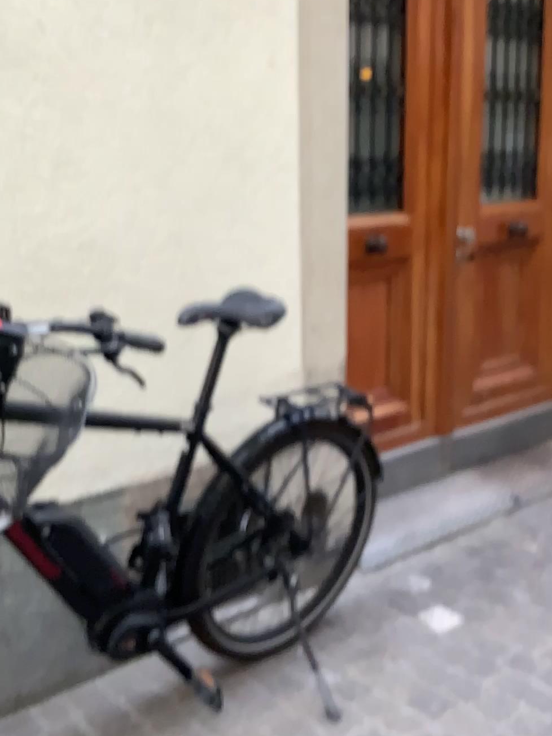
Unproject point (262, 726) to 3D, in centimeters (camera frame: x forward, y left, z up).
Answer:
(222, 3, -86)

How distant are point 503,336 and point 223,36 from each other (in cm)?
205

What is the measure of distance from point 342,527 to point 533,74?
2122mm

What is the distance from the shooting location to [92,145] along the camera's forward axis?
219cm

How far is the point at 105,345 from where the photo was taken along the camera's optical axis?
1.87 m

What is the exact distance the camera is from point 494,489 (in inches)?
143

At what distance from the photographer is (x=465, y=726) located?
2.22 metres

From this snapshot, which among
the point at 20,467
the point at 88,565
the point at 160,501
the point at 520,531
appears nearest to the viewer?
the point at 20,467

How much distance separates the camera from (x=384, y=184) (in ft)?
10.9

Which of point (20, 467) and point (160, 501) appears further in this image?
point (160, 501)

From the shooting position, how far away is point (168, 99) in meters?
2.30

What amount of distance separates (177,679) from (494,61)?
102 inches

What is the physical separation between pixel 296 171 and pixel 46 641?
1444mm

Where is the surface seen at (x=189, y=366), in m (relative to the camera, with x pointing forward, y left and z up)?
(2.45, 0.23, 0.00)

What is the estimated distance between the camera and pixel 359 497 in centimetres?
255

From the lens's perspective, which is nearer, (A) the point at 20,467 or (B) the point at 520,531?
(A) the point at 20,467

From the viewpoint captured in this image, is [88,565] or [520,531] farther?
[520,531]

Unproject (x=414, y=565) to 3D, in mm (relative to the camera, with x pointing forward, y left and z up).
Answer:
(3030, -454, -647)

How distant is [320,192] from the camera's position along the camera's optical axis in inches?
107

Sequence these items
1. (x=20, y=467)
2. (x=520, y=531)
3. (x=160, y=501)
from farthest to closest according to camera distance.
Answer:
(x=520, y=531)
(x=160, y=501)
(x=20, y=467)

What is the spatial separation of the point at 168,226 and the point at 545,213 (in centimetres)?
215

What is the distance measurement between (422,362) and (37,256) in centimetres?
185

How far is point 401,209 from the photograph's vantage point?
3.38m
